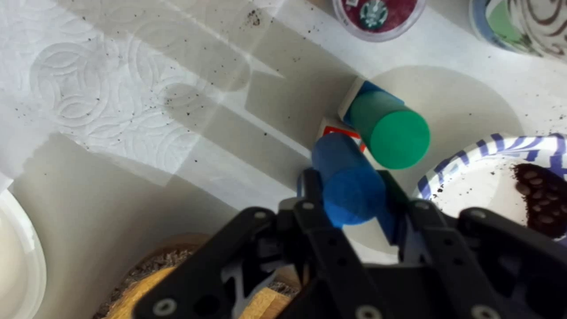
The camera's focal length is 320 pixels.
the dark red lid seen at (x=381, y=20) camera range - 17 centimeters
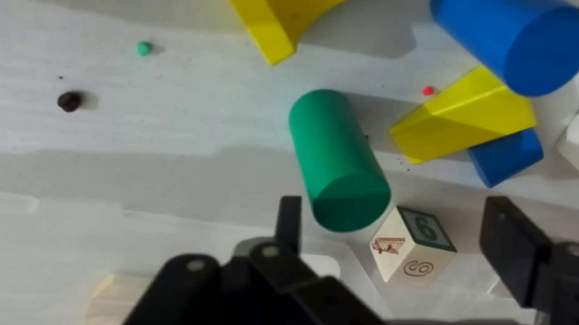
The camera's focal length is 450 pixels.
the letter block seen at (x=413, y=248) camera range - 22 centimeters
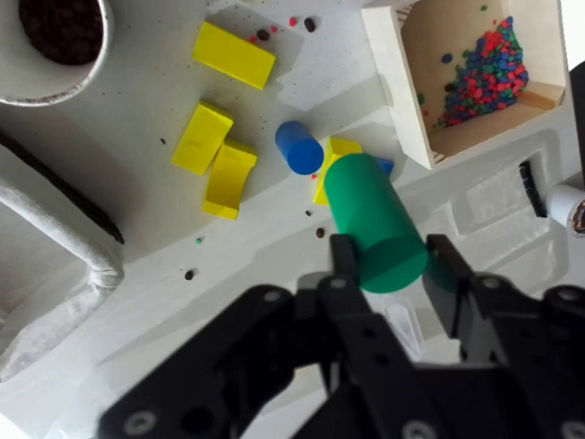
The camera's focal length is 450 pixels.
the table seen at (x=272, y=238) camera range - 43 centimeters
